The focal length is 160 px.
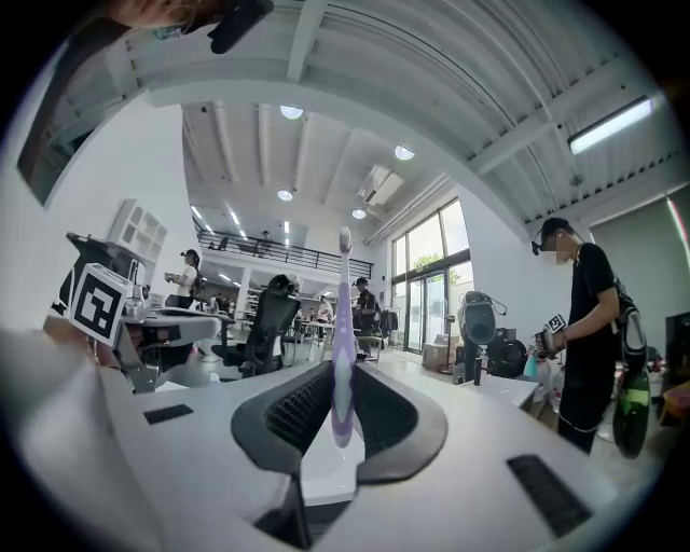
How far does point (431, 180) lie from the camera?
13.641 ft

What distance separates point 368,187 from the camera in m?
5.050

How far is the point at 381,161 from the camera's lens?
4610mm

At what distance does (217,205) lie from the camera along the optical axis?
556.2 centimetres

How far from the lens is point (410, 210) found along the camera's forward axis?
5.395m

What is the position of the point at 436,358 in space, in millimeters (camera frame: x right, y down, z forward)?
(1936, 1699, 3053)

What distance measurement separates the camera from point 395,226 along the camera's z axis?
6481mm

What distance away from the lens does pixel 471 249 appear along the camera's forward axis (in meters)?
3.262

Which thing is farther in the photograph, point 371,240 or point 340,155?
point 371,240

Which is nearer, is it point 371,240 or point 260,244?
point 260,244

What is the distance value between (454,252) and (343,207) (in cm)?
521.6

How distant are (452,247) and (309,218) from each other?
5.757 meters

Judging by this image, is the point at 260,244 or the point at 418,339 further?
the point at 260,244

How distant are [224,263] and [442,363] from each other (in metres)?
7.443

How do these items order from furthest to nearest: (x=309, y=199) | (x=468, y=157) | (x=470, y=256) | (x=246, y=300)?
(x=309, y=199)
(x=246, y=300)
(x=470, y=256)
(x=468, y=157)

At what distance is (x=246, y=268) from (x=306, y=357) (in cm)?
445.9

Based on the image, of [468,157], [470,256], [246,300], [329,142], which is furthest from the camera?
[246,300]

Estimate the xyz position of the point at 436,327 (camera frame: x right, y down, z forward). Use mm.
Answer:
(2617, 1383, 4300)

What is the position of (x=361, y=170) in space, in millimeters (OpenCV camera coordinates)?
(549, -3931, 5194)

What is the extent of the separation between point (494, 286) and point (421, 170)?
4.263m

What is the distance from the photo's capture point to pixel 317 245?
6.972 m

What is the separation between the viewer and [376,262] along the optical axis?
762.3 centimetres

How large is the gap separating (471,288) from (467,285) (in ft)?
0.528
